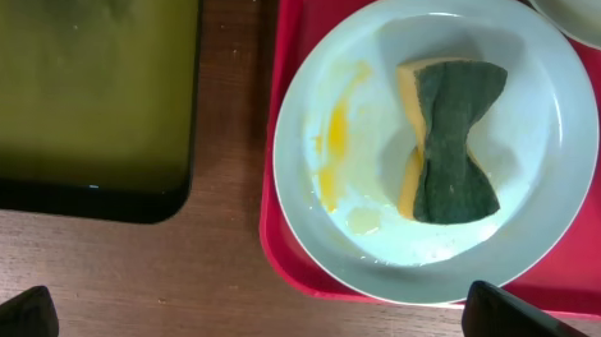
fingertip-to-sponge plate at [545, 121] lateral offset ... Right by 173 millimetres
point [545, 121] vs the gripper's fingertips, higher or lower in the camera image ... Higher
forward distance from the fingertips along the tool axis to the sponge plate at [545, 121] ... 166 millimetres
